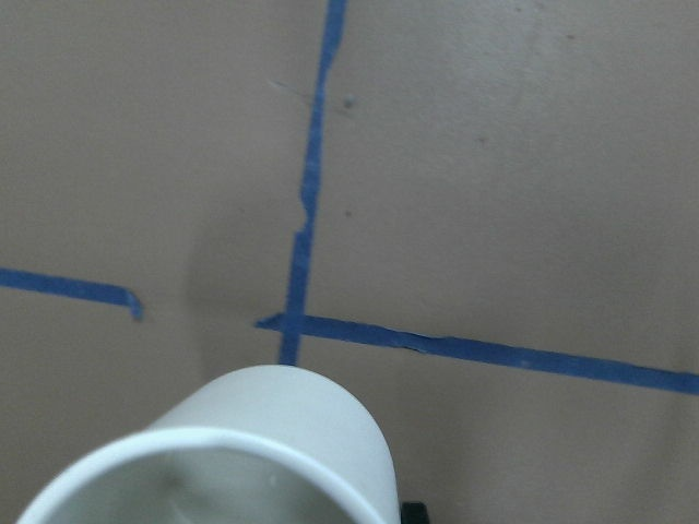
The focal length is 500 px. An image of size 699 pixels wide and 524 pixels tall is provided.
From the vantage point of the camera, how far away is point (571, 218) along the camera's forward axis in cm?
23.8

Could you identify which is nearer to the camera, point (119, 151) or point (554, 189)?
point (554, 189)

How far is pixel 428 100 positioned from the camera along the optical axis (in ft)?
0.801

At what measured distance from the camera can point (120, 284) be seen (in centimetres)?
26.0

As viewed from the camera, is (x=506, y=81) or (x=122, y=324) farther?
(x=122, y=324)

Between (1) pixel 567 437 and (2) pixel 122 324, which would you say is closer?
(1) pixel 567 437

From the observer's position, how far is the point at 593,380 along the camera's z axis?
236mm

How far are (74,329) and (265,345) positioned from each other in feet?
0.333

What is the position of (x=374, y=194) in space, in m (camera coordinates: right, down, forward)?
(0.012, -0.033, 0.251)

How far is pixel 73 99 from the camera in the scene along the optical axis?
0.269 meters

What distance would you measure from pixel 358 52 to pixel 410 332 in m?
0.139

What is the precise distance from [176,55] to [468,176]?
163mm

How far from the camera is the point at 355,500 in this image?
124 millimetres

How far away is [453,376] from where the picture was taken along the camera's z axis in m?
0.246

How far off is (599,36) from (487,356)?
0.522 ft

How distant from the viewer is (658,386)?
23.4 cm

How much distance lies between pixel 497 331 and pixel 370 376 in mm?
65

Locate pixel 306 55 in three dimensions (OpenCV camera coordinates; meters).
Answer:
(-0.022, -0.102, 0.250)

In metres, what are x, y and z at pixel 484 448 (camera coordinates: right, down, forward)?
(0.064, 0.091, 0.243)

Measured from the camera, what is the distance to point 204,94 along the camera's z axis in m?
0.255

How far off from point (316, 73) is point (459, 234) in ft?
0.348
